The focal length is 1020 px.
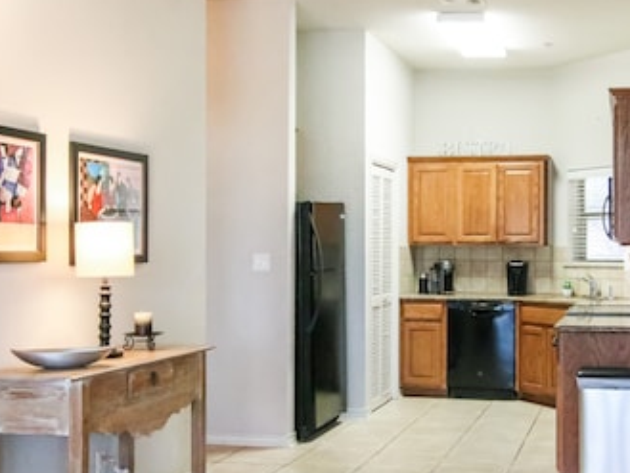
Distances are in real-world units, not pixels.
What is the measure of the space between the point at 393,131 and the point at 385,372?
198 centimetres

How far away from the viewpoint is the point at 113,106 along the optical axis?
181 inches

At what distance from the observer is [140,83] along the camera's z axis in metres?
4.83

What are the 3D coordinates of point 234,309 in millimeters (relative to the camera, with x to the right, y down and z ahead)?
(-519, 472, 6616)

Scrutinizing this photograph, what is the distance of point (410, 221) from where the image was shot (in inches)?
353

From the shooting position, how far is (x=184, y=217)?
17.2 feet

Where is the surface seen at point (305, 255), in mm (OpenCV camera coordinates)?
(-61, 125, 6596)

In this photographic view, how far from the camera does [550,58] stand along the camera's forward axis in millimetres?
8640

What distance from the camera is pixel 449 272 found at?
9.08 metres

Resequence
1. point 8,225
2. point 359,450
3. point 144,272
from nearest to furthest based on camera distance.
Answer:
1. point 8,225
2. point 144,272
3. point 359,450

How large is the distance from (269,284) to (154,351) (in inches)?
91.9

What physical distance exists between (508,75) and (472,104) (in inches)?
15.9

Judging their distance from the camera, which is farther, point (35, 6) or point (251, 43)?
point (251, 43)

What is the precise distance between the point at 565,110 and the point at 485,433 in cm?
327

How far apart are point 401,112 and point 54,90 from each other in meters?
4.97

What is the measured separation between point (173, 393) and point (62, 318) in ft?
1.78

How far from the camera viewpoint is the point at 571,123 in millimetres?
8858

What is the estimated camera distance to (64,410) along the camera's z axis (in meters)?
3.46

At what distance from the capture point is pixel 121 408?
3.74 m

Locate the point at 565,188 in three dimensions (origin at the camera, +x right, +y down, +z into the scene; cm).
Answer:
(218, -41, 888)

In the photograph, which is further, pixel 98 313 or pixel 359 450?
pixel 359 450

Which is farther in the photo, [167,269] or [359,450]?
[359,450]

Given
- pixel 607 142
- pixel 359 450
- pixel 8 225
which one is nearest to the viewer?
pixel 8 225
